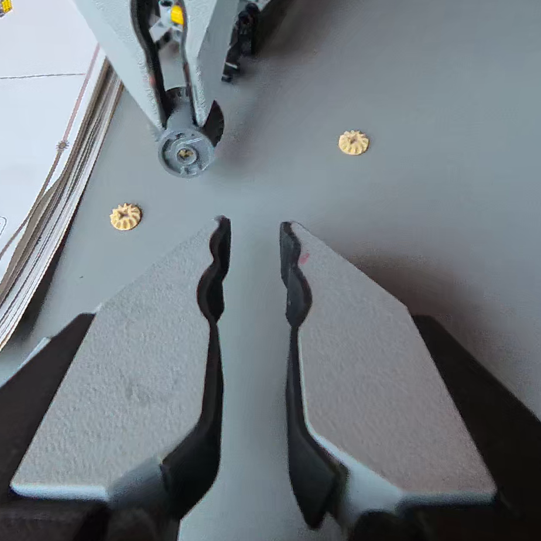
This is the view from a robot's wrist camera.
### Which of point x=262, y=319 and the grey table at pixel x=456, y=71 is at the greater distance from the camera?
grey table at pixel x=456, y=71

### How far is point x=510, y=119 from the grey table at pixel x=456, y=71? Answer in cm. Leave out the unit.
3.6

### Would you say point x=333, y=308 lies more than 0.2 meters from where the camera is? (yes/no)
no

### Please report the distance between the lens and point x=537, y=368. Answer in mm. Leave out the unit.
163

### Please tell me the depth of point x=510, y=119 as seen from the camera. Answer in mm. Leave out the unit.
211

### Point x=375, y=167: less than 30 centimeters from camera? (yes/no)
yes

